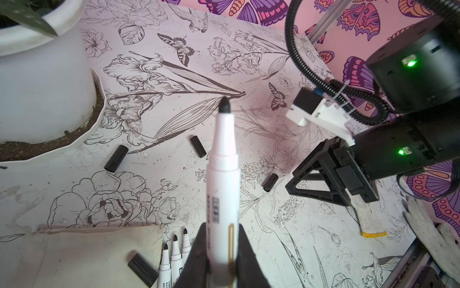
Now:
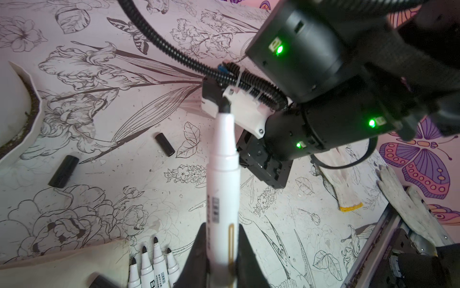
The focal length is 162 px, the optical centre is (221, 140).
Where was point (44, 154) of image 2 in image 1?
[101, 142]
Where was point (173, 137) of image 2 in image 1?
[205, 141]
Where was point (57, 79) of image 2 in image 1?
[116, 81]
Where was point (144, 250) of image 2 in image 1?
[175, 239]
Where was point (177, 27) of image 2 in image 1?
[214, 44]
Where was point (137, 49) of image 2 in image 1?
[180, 61]
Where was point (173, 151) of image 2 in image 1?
[205, 153]
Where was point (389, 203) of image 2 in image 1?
[416, 237]
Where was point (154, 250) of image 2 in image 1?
[183, 240]
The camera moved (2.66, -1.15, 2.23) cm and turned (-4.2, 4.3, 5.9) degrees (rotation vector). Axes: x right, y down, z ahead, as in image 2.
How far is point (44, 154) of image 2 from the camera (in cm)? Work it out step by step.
Same point in image 1: (101, 142)
Lens distortion: small
Corrected for the turn = (101, 142) rotated by (4.2, -4.3, -5.9) degrees = (81, 144)
Disparity in x = 81 - 44 = 37 px
Pixels from centre = 81 - 221 = -140 px
Depth = (focal length × move right - pixels from centre × move ahead) / disparity = (162 × 2.66 - (-140) × 2.23) / 37 = (430.92 - (-312.2)) / 37 = 743.12 / 37 = 20.1 cm
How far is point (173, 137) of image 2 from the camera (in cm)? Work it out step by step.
Same point in image 1: (205, 141)
Lens distortion: small
Corrected for the turn = (205, 141) rotated by (4.2, -4.3, -5.9) degrees = (192, 131)
Disparity in x = 192 - 173 = 19 px
Pixels from centre = 192 - 221 = -29 px
Depth = (focal length × move right - pixels from centre × move ahead) / disparity = (162 × 2.66 - (-29) × 2.23) / 19 = (430.92 - (-64.67)) / 19 = 495.59 / 19 = 26.1 cm
